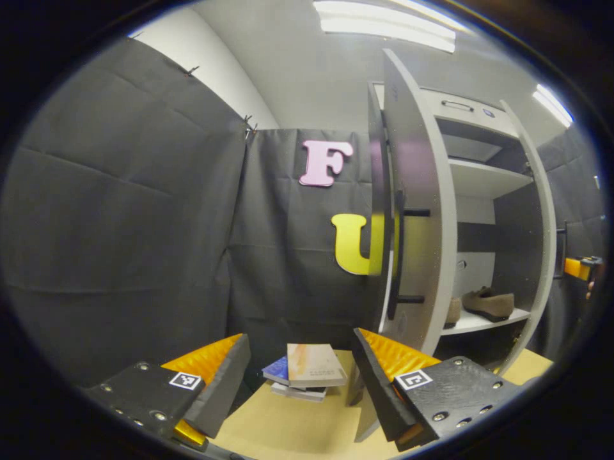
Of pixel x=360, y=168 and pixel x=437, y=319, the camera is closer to pixel x=437, y=319.
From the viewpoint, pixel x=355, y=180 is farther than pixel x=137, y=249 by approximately 0.602 meters.
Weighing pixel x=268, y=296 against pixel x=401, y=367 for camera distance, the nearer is pixel x=401, y=367.
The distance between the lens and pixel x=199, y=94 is 0.731 meters.
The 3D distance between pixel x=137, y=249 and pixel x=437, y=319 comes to 0.755 meters.
